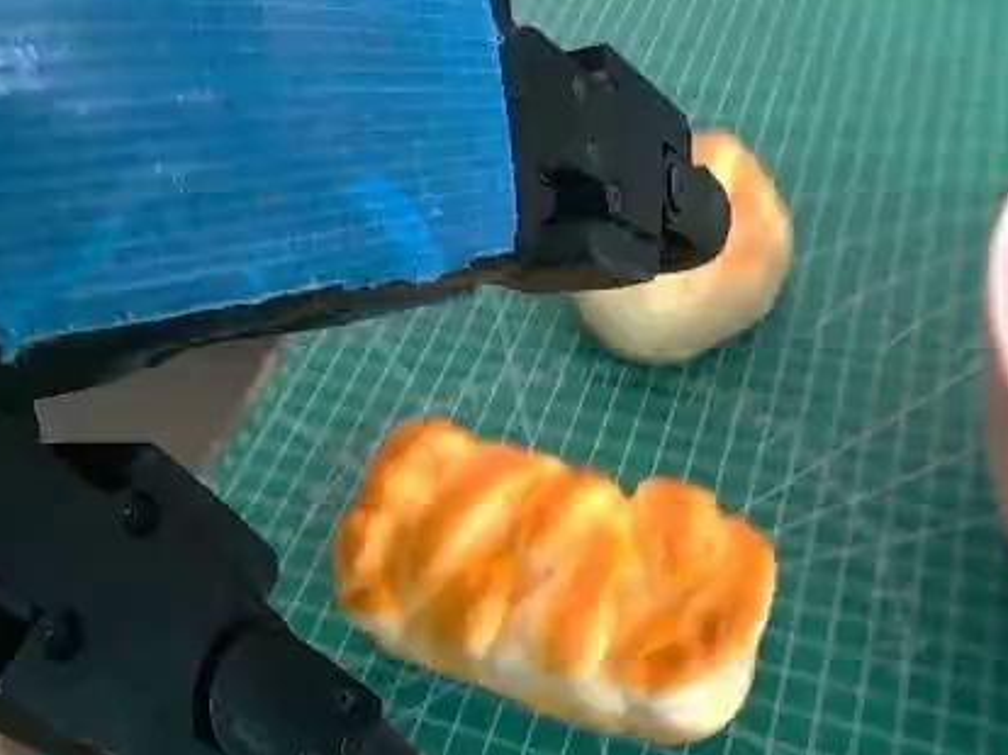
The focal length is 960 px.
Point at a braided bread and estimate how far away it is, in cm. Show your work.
Location: (561, 605)
Endpoints: (340, 529), (759, 638)
Size in the image = sqrt((759 - 340)**2 + (638 - 529)**2) = 433 px
Real size ~ 10.5 cm
Depth = focal length * real size / size in the image = 960 * 10.5 / 433 = 23.3 cm
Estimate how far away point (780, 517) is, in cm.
27.5
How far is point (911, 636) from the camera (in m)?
0.250
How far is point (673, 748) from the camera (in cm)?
23.9
